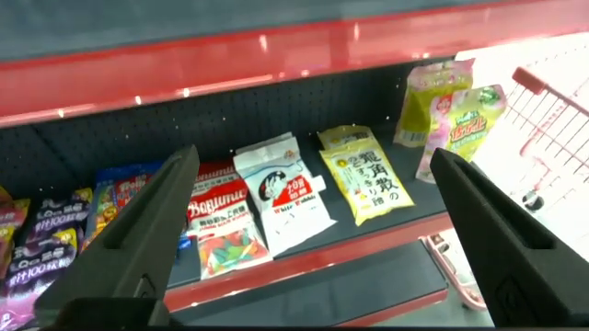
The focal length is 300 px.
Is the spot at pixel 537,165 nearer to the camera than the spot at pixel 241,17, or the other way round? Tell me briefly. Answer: The spot at pixel 241,17.
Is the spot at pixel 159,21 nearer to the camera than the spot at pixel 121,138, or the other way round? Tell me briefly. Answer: The spot at pixel 159,21.
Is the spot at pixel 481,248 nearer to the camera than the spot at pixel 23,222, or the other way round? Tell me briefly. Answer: The spot at pixel 481,248.
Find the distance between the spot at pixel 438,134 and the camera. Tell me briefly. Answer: 22.5 inches or so.
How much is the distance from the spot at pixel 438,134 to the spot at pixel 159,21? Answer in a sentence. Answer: I get 20.1 inches.
